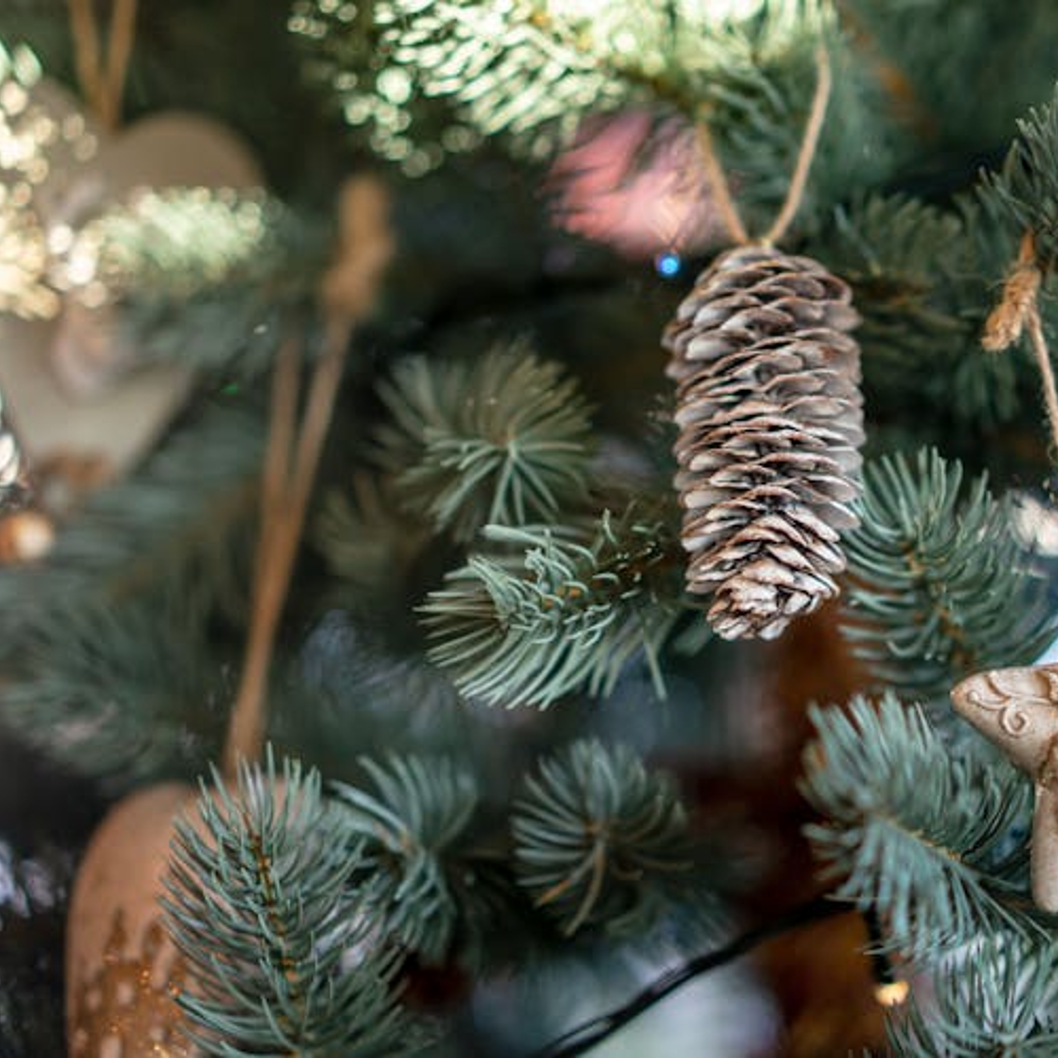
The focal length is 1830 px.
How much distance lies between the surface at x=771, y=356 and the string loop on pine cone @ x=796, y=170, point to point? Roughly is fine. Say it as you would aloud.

sixty-seven millimetres

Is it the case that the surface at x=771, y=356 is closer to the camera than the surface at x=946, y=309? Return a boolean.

true

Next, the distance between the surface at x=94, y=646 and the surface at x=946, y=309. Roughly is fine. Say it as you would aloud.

two hundred thirty-nine millimetres

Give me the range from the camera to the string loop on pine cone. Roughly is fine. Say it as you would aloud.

three hundred ninety-three millimetres

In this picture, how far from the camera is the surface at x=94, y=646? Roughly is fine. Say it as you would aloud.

four hundred seventy-three millimetres

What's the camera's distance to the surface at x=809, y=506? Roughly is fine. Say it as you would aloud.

three hundred thirty-six millimetres

